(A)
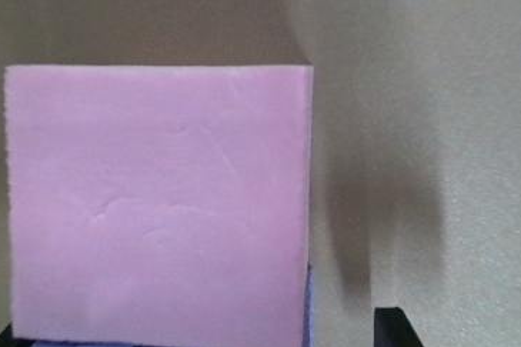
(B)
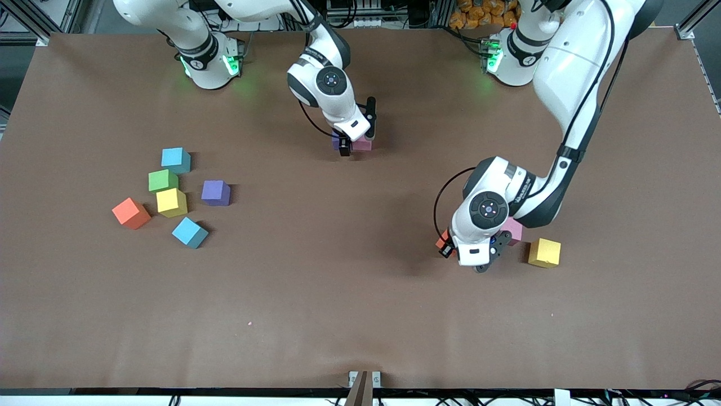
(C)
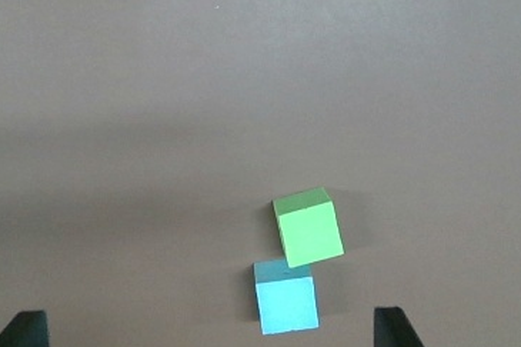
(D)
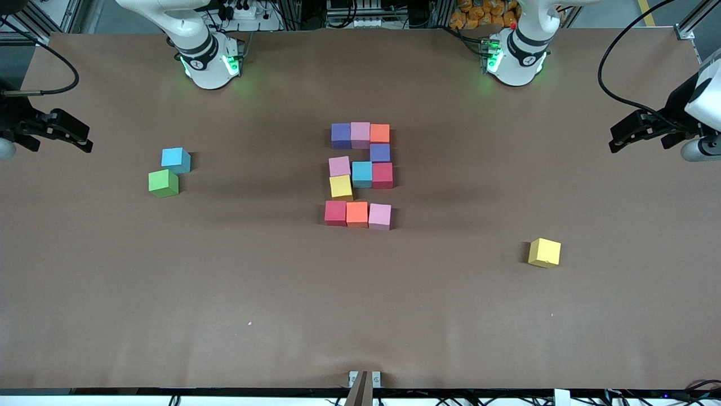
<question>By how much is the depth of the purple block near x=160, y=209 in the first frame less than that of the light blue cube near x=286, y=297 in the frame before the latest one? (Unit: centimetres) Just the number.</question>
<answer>47.8</answer>
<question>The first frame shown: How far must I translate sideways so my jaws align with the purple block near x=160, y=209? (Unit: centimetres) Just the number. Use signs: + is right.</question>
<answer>-0.7</answer>
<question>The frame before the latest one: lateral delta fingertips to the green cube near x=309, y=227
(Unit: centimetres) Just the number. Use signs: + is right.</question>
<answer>7.7</answer>
